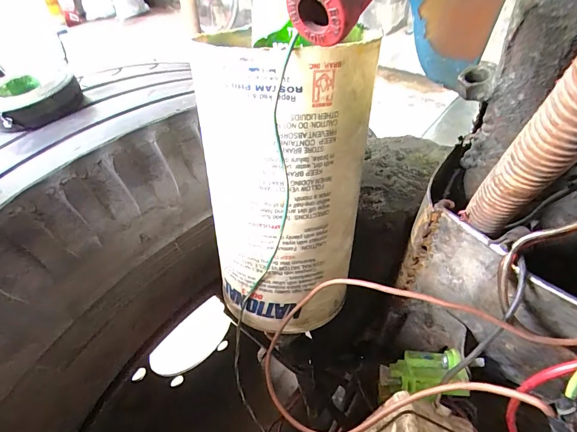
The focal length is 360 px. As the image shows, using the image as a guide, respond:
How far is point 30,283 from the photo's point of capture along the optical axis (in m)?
0.20

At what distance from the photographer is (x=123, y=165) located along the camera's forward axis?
21.7cm

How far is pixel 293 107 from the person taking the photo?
0.14 m

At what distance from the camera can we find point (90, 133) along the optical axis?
0.22m

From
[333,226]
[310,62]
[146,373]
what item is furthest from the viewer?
[146,373]

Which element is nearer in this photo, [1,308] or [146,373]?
[1,308]

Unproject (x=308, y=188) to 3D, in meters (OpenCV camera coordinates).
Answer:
(0.009, -0.013, 0.165)

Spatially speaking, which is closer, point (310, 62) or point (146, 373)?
point (310, 62)

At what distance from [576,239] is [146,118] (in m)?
0.29

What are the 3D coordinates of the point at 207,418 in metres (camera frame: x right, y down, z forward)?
(-0.130, 0.326, 0.573)

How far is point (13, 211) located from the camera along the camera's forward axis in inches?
7.57

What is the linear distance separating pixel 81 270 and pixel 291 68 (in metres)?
0.17

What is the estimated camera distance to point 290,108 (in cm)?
14.4

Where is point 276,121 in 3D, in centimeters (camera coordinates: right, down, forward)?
(-0.5, -3.8, 14.4)

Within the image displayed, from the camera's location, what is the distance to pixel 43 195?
0.646 feet

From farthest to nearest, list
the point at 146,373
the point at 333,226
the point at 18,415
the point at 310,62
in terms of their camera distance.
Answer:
the point at 146,373 > the point at 18,415 > the point at 333,226 > the point at 310,62

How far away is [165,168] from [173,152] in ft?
0.04

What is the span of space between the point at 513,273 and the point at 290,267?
10.6cm

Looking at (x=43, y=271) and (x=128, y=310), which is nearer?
(x=43, y=271)

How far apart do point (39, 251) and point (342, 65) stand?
0.615 feet

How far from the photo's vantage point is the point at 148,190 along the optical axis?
0.747 feet

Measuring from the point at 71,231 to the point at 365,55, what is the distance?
18.4 cm

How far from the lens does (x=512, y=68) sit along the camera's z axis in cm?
16.5
